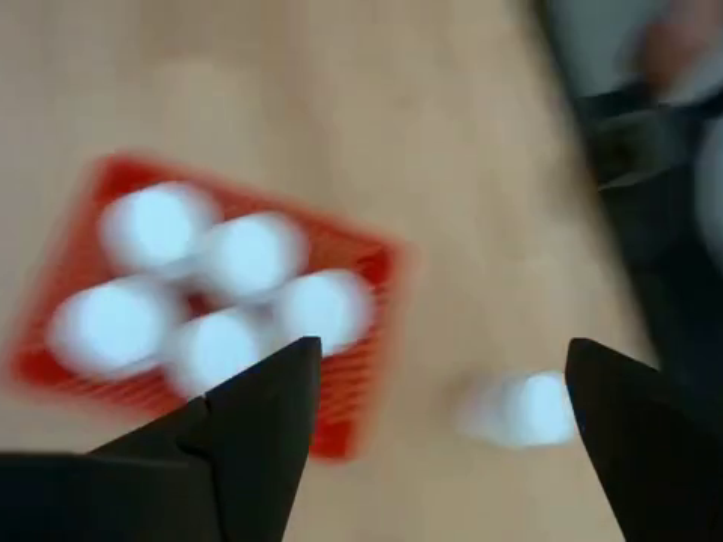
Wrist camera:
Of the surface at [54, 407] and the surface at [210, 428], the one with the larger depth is the surface at [54, 407].
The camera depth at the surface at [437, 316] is 32 cm.
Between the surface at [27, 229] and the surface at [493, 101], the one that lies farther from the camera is the surface at [493, 101].
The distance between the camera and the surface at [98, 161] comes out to 29 cm.
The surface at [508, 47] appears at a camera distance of 39 cm.
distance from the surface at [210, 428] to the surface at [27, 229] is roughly 27 cm
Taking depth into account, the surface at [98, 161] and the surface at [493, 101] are 28 cm apart.
